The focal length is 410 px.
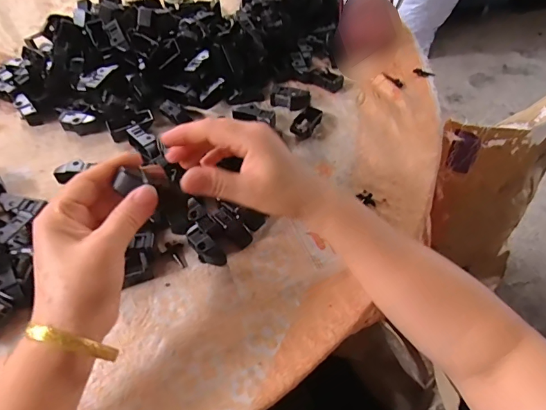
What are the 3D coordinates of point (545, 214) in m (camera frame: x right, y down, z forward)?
(0.832, 0.028, 1.247)

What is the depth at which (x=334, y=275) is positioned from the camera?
372 millimetres

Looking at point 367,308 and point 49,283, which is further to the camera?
point 367,308

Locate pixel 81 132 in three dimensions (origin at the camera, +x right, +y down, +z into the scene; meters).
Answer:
(-0.219, -0.083, 0.467)

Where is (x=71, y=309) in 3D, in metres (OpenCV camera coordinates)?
(-0.117, 0.061, 0.237)

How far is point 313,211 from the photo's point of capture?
0.32 m

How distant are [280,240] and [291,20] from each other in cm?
33.6

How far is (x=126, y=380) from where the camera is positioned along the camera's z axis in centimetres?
31.1

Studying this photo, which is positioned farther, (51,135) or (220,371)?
(51,135)

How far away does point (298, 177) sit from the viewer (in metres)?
0.31

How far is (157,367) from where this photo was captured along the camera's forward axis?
317mm

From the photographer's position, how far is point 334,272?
1.226 feet

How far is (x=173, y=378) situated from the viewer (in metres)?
0.31

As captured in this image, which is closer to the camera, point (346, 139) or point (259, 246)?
point (259, 246)

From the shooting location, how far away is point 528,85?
1.42 meters

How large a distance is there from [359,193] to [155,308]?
0.750 feet

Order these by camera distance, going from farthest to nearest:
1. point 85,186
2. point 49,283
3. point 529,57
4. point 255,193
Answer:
point 529,57
point 255,193
point 85,186
point 49,283

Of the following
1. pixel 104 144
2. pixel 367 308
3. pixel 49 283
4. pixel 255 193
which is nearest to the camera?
pixel 49 283

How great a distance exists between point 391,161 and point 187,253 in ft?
0.80

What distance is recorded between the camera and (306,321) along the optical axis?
346mm

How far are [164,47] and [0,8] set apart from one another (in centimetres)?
32.9

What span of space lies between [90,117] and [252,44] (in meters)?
0.21

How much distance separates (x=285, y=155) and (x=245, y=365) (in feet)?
0.55
